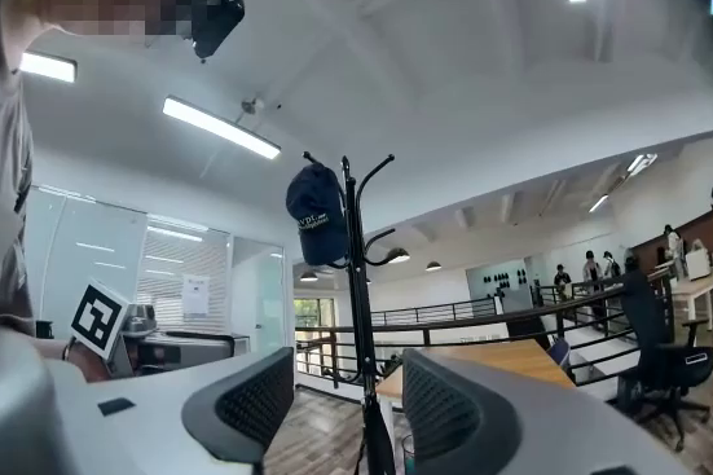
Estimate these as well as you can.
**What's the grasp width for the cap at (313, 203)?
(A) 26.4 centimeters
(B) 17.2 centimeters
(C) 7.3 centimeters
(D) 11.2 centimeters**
(D) 11.2 centimeters

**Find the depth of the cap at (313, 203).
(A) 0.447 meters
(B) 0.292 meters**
(A) 0.447 meters

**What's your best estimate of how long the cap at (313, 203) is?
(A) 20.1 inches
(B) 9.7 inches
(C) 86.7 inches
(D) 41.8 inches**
(B) 9.7 inches

